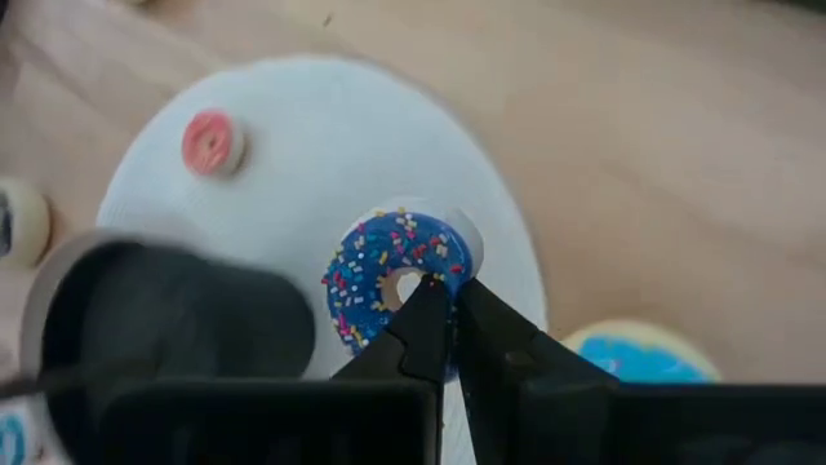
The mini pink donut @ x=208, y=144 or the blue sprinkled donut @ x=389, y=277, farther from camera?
I'd go with the mini pink donut.
